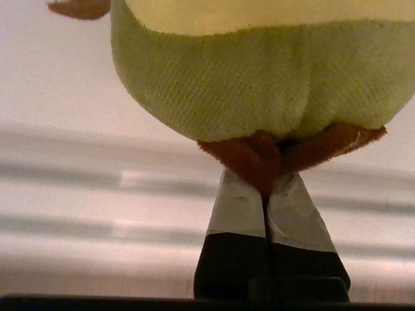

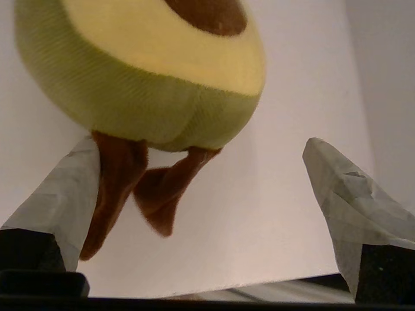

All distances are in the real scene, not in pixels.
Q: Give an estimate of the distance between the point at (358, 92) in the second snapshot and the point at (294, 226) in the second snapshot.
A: Around 192 millimeters
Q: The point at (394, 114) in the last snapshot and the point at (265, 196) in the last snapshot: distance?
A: Around 178 millimeters
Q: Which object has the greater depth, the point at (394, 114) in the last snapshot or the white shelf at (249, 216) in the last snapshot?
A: The point at (394, 114) in the last snapshot
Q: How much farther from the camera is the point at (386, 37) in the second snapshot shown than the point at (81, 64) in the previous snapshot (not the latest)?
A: 100 millimeters
